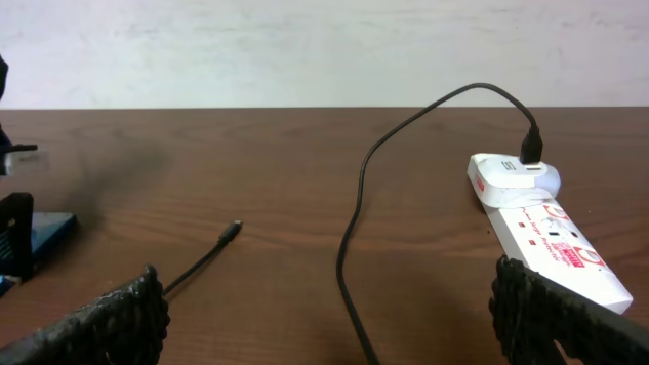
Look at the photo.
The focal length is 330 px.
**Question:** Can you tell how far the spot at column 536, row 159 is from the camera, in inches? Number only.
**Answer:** 12.5

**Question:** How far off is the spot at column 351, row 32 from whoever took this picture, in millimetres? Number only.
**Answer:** 534

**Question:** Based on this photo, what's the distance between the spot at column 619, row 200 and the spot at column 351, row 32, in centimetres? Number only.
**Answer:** 41.8

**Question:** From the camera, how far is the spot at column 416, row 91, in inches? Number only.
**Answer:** 22.8

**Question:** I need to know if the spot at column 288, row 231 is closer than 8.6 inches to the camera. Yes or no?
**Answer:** No.

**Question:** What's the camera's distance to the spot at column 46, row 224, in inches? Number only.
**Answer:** 13.9

